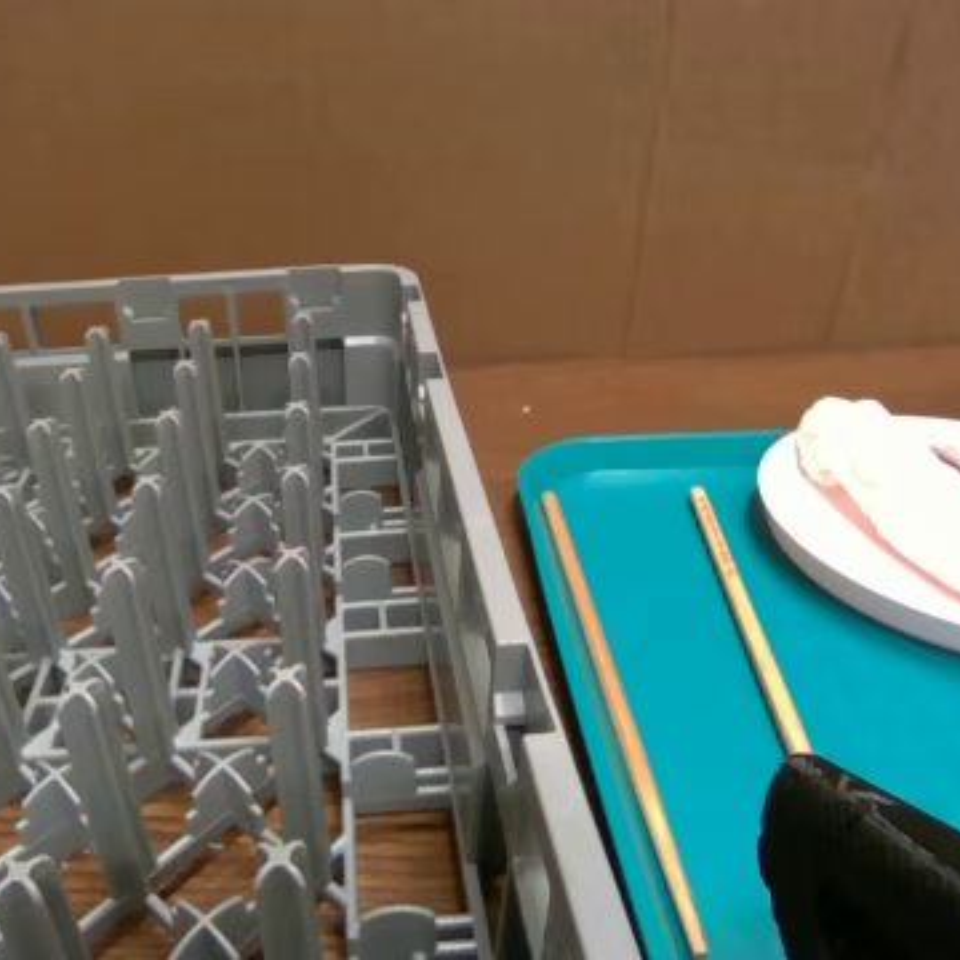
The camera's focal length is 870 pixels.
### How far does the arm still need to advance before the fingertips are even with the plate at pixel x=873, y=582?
22.5 centimetres

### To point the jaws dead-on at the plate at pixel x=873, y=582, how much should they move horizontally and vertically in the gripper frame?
right 21.2 centimetres and down 11.8 centimetres

